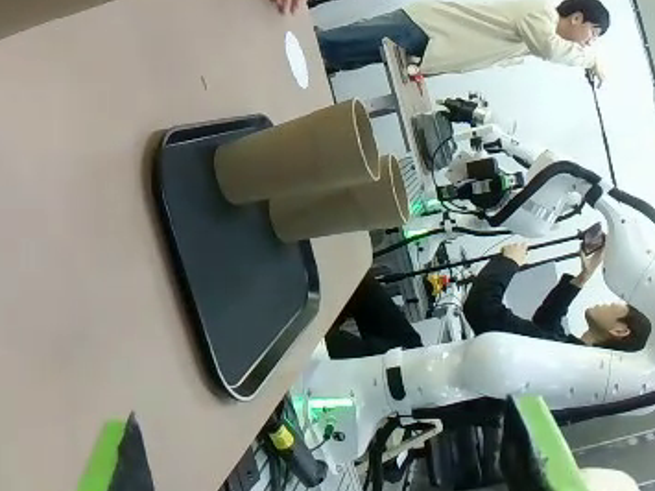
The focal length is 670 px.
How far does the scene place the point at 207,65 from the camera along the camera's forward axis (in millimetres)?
723

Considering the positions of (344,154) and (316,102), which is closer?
(344,154)

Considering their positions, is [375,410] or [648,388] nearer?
[648,388]

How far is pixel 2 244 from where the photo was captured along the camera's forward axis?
366 millimetres

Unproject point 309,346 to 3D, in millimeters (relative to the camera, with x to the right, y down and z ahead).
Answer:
(-23, 125, 821)

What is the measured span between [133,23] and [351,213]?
0.321 metres

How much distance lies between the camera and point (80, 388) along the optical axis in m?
0.409

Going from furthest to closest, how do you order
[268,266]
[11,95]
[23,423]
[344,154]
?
[268,266], [344,154], [11,95], [23,423]

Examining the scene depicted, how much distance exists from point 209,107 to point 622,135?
127.66 inches

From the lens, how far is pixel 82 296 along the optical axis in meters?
0.433

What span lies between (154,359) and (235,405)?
13.8 centimetres

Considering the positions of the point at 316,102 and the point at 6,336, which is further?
the point at 316,102

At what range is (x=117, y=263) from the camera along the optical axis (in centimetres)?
48.2

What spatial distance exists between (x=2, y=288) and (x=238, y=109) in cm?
48.5

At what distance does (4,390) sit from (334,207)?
0.475m

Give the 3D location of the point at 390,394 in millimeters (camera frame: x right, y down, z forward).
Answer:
(105, 250, 1103)

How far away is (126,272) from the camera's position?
49.3 centimetres

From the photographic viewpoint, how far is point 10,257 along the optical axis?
37.0 centimetres

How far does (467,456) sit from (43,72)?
9.652ft

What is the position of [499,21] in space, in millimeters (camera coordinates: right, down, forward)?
(743, -959, 2708)

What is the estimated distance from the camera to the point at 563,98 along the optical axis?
3.379m

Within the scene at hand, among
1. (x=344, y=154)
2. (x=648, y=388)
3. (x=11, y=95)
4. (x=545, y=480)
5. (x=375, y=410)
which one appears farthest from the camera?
(x=375, y=410)

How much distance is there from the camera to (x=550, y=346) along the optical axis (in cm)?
103.9
